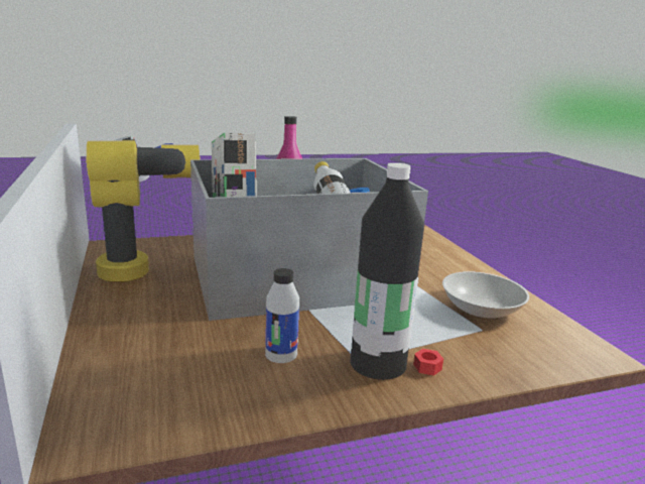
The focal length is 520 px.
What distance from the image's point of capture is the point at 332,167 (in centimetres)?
118.7

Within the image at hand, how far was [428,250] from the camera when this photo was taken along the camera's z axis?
1.284m

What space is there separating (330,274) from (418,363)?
24.0 cm

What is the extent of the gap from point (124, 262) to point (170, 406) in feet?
1.428

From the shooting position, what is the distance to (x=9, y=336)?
1.711ft

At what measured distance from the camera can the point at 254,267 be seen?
35.05 inches

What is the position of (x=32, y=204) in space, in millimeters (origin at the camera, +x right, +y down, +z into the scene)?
(-373, -49, 664)

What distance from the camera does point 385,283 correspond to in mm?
708

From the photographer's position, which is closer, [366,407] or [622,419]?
[366,407]

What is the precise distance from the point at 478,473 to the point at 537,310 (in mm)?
670

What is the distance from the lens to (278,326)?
0.768 meters

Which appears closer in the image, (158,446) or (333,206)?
(158,446)

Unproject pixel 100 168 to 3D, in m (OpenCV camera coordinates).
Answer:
(-0.404, -0.133, 0.937)

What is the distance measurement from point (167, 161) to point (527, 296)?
0.770 meters

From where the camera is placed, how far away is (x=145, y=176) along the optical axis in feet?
4.549

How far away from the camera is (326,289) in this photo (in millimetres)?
950

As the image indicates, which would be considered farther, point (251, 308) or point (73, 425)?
point (251, 308)
